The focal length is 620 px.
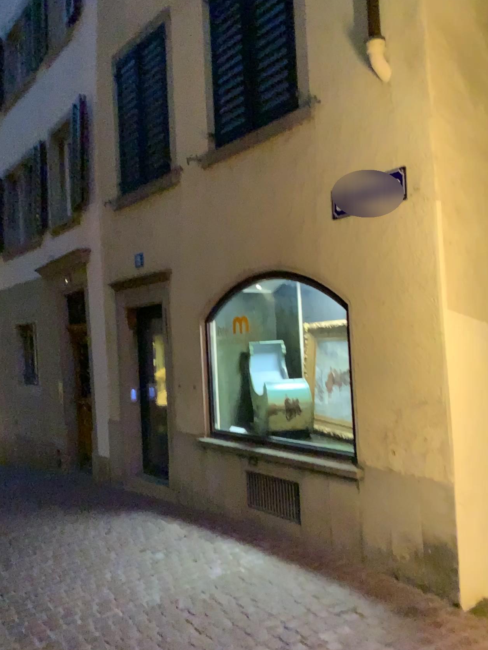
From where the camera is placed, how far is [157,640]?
3384 mm

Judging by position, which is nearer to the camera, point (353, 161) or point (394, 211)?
point (394, 211)

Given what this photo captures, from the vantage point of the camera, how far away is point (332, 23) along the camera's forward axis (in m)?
4.38

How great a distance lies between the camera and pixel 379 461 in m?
4.09

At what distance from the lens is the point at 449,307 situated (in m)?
3.85

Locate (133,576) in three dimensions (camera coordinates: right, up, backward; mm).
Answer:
(-778, -1773, -4378)

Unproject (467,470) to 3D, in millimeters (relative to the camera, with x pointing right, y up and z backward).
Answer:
(1315, -860, -3697)

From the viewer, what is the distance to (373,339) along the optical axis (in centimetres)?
413

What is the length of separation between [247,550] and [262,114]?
3.44m

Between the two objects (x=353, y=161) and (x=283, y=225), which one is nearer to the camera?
(x=353, y=161)

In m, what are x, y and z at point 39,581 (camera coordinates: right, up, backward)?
(-1.47, -1.85, -4.44)

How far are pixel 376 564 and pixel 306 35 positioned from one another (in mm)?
3781

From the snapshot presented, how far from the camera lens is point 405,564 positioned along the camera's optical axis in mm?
3878

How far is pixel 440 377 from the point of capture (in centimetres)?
370

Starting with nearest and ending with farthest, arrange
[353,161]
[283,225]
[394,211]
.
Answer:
[394,211] → [353,161] → [283,225]

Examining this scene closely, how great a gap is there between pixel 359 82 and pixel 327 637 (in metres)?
3.43

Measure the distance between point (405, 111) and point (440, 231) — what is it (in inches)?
30.5

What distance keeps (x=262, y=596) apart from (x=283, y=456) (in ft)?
3.92

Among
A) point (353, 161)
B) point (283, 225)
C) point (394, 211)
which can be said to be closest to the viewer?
point (394, 211)

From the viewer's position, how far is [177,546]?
4.96 m

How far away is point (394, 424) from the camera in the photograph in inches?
157

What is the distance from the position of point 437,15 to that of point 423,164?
3.33 ft
